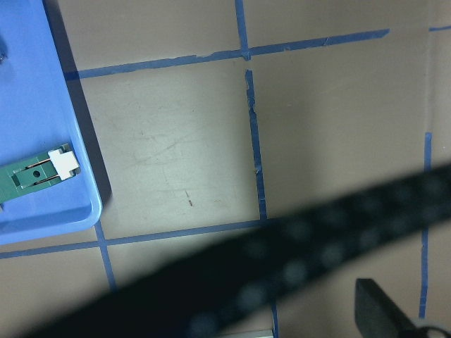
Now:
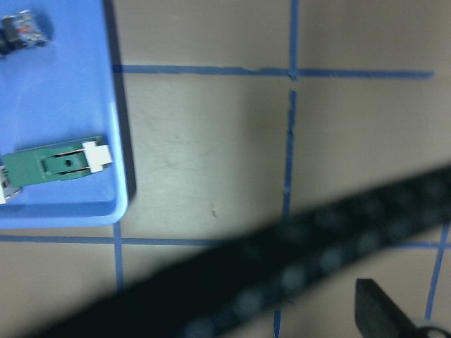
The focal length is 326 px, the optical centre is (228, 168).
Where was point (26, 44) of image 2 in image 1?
out of view
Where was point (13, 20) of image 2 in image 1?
out of view
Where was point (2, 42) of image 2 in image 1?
out of view
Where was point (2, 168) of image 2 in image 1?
out of view
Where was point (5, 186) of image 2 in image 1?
out of view
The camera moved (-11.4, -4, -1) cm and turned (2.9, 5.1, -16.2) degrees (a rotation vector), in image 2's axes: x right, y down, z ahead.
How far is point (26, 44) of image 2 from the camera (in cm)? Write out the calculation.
Match in image 1: out of view, so can't triangulate
Depth: about 39.0 cm
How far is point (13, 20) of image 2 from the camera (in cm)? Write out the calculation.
Match in image 1: out of view, so can't triangulate
Depth: about 37.2 cm
